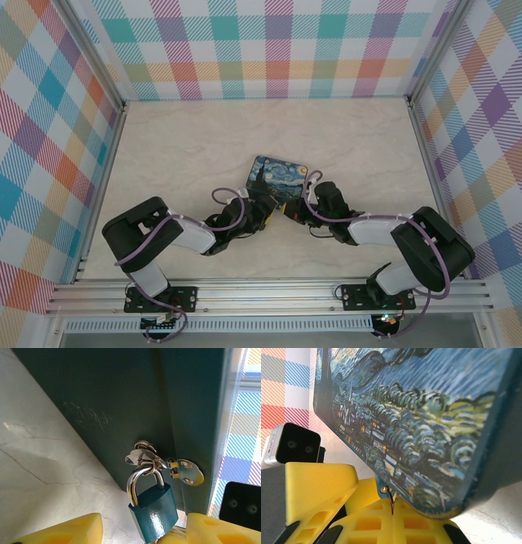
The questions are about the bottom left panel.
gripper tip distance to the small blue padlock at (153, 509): 0.8 cm.
